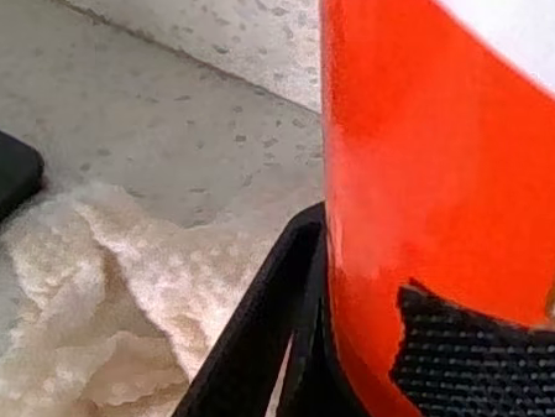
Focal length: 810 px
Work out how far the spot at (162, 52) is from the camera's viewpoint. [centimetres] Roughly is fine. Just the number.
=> 25
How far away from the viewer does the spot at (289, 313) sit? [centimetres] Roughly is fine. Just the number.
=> 11
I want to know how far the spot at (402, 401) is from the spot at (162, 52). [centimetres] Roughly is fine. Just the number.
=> 19
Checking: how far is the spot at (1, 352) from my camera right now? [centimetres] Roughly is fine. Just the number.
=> 19
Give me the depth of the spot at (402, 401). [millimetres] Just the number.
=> 84
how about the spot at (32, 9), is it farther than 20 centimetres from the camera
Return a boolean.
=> true
